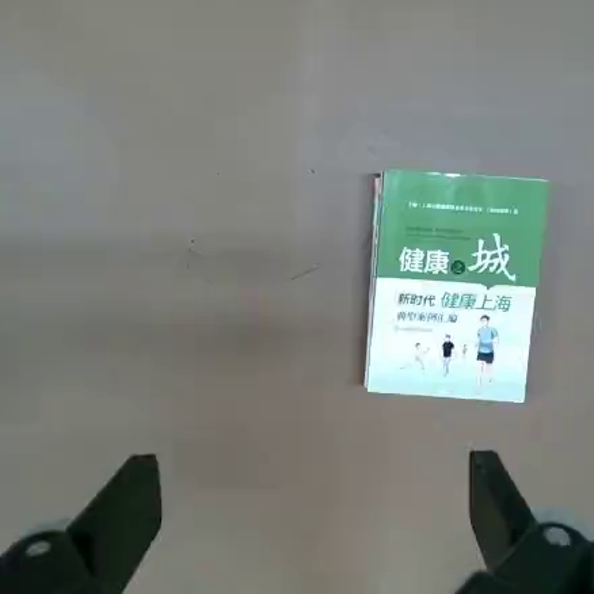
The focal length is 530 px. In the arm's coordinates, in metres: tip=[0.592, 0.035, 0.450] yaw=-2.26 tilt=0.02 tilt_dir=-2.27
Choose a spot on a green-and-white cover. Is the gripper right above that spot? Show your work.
Green-and-white cover: at (459, 238)
Where the gripper would land: (334, 274)
Error right in the picture ≈ 0.131 m
Error up in the picture ≈ 0.041 m
Picture right, in the arm's axes = (cos(yaw), sin(yaw)) = (cos(-2.26), sin(-2.26)) = (-0.636, -0.772)
Picture up, in the arm's axes = (-sin(yaw), cos(yaw)) = (0.772, -0.636)
Move = error right × picture right + error up × picture up = 0.131 × (-0.636, -0.772) + 0.041 × (0.772, -0.636) = (-0.052, -0.127) m
Goal = tip + move = (0.592, 0.035) + (-0.052, -0.127) = (0.540, -0.092) m
Length of the move = √((-0.052)² + (-0.127)²) = 0.137 m
Lined up (within 0.02 m)? 0.137 ≥ 0.02, so no
